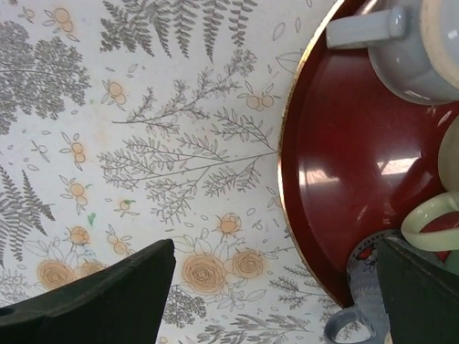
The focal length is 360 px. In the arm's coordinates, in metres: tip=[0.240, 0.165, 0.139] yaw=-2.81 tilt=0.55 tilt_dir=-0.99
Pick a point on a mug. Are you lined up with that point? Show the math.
Mug: pixel (446, 40)
Going straight down, the gripper lands at: (301, 172)
Gap right in the image ≈ 0.065 m
Gap up in the image ≈ 0.081 m
Image right, in the arm's axes = (cos(yaw), sin(yaw)) = (cos(-2.81), sin(-2.81)) = (-0.946, -0.326)
Image up, in the arm's axes = (-sin(yaw), cos(yaw)) = (0.326, -0.946)
Move = gap right × image right + gap up × image up = 0.065 × (-0.946, -0.326) + 0.081 × (0.326, -0.946) = (-0.035, -0.098) m
Goal = tip + move = (0.240, 0.165) + (-0.035, -0.098) = (0.205, 0.067) m
Length of the move = √((-0.035)² + (-0.098)²) = 0.104 m
Lined up (within 0.02 m)? 0.104 ≥ 0.02, so no
